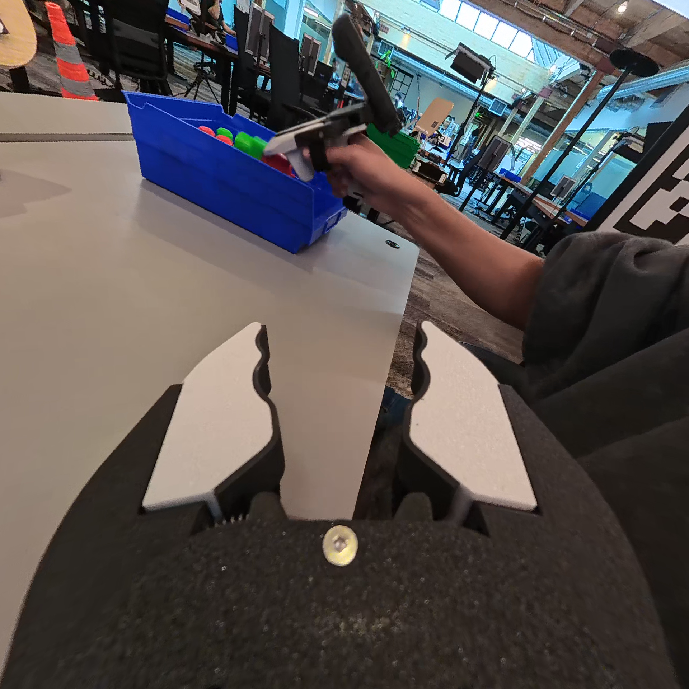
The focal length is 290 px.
How far back from the lens is the spot at pixel [225, 231]?
a. 292 mm b. 424 mm
Answer: b.
Say whether the spot at pixel [688, 474] is located less than 300 mm from the camera that shot this.
a. Yes b. No
Answer: a.
Figure out whether the spot at pixel [51, 444] or the spot at pixel [488, 445] is nearer the camera.
a. the spot at pixel [51, 444] b. the spot at pixel [488, 445]
Answer: b.
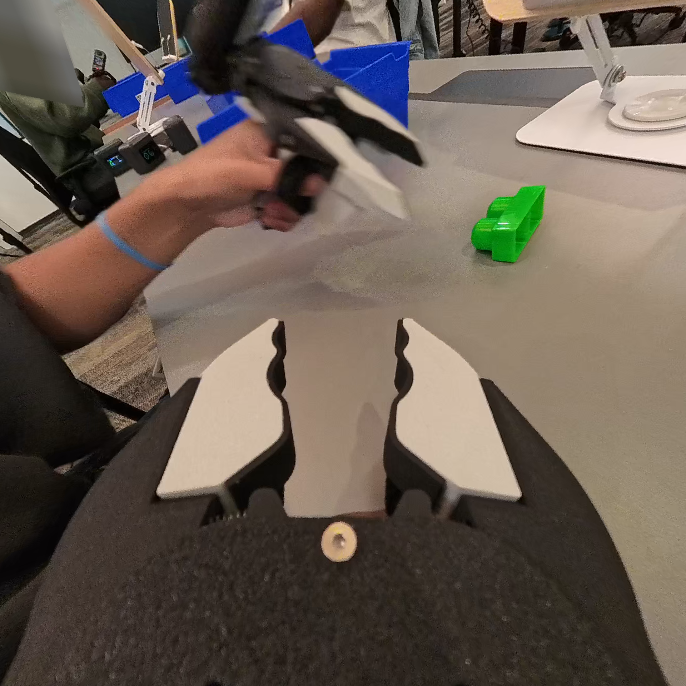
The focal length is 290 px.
How far back from the lens is the spot at pixel [575, 333]?
a. 397 mm b. 98 mm c. 197 mm
Answer: c.
Say whether the spot at pixel [223, 506] is located less than 30 mm from the camera that shot this.
a. Yes b. No
Answer: b.
Figure out whether the spot at pixel [411, 317] or the spot at pixel [316, 452] is nearer the camera.
a. the spot at pixel [316, 452] b. the spot at pixel [411, 317]
Answer: a.
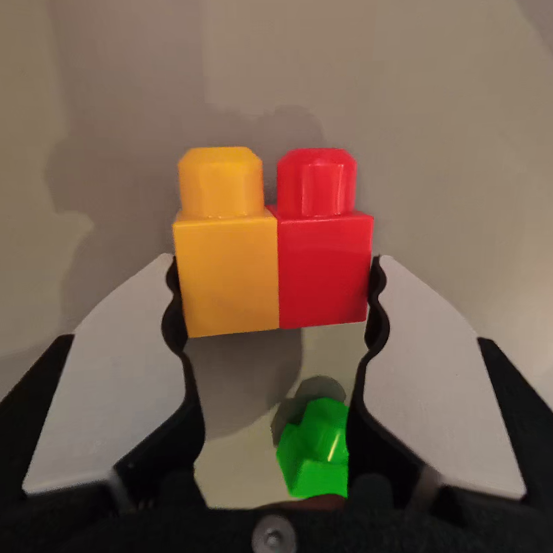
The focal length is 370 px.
How far back from the lens is the spot at pixel [530, 8]?
a. 151 mm b. 300 mm
Answer: a.
Say whether the spot at pixel [239, 74] is located less than 61 mm from the camera that shot this.
a. Yes b. No
Answer: b.
Figure out whether the spot at pixel [380, 238] or the spot at pixel [202, 7] is nearer the camera.
a. the spot at pixel [202, 7] b. the spot at pixel [380, 238]
Answer: a.
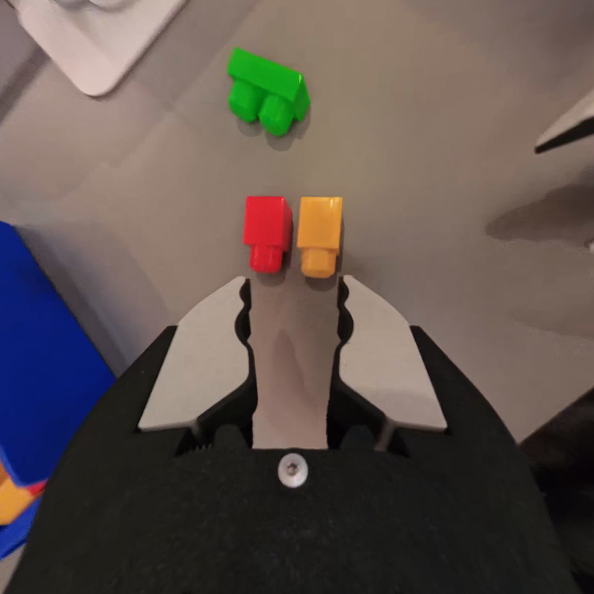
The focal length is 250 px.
How far back from the lens is the spot at pixel [118, 366]?
a. 153 mm b. 404 mm c. 656 mm d. 249 mm
Answer: d.
Say whether the spot at pixel [392, 88] is located less than 440 mm from the camera that shot this.
a. Yes b. No
Answer: a.
Figure out whether the spot at pixel [149, 278] or the spot at pixel [140, 404] is nearer the camera.
a. the spot at pixel [149, 278] b. the spot at pixel [140, 404]
Answer: b.
